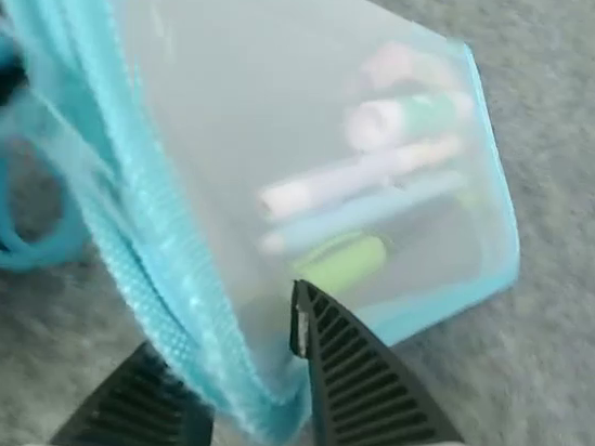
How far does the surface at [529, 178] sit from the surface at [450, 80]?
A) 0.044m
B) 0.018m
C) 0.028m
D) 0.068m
D)
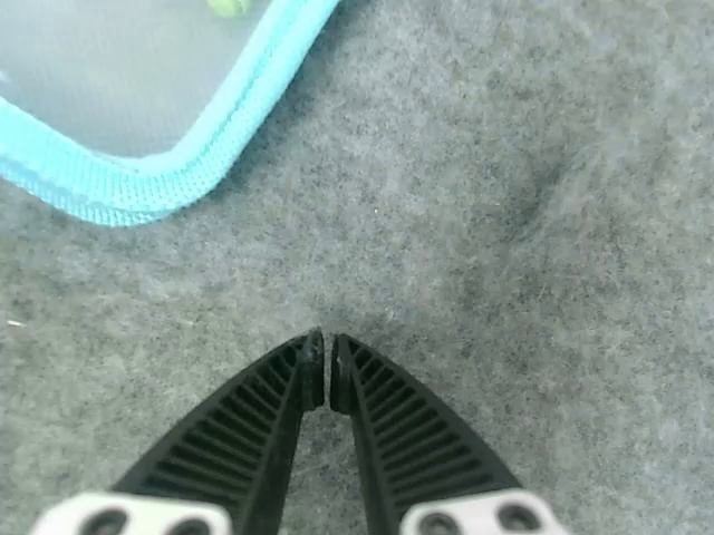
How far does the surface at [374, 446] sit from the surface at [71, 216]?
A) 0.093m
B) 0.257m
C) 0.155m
A)
